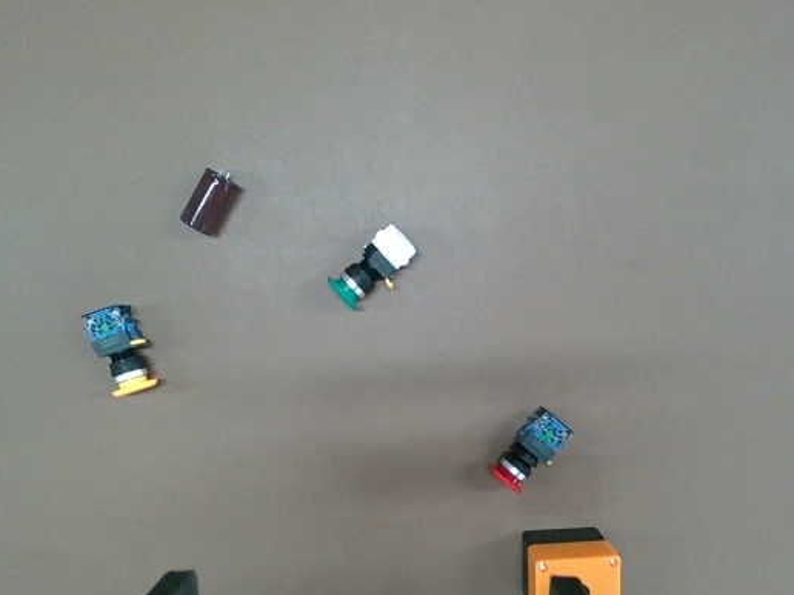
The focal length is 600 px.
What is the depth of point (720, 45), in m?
0.52
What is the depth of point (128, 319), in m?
0.53
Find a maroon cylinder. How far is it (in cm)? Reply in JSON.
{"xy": [214, 196], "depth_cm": 50.6}
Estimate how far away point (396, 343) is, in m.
0.56
